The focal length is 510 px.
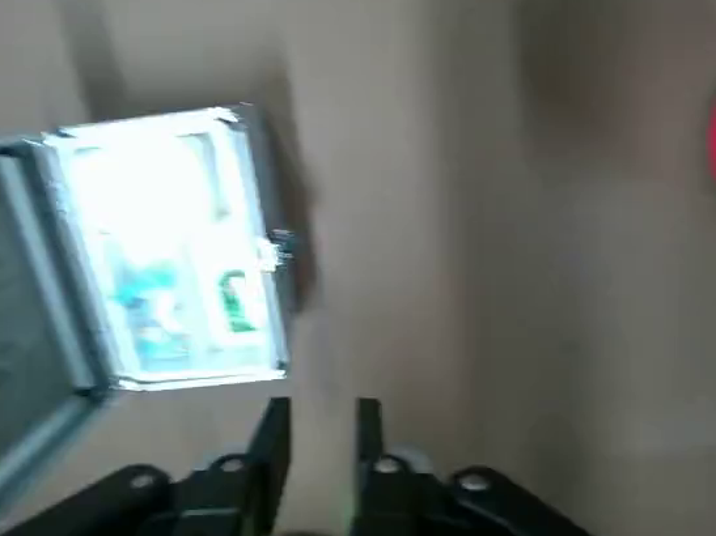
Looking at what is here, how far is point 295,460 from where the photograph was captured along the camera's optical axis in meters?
0.681

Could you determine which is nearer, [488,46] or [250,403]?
[488,46]

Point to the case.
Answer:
(172,247)

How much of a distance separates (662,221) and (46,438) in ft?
2.140

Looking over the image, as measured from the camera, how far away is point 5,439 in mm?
391

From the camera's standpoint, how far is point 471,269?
1.926ft

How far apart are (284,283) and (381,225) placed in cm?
12.7

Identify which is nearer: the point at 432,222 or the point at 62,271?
the point at 62,271

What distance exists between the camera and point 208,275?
0.486m

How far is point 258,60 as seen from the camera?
0.507m

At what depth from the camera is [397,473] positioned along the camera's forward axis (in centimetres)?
10.6

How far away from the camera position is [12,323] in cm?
40.8

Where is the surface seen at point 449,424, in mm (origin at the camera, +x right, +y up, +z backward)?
(118, -203, -662)

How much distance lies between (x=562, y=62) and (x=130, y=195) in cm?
43.7

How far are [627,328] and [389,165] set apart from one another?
0.352m

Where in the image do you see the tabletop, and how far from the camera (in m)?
(376, 200), 0.558 m

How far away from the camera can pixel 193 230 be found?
1.536 feet

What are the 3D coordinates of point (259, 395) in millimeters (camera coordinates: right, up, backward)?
(-125, -162, -645)

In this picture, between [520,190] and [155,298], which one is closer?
[155,298]
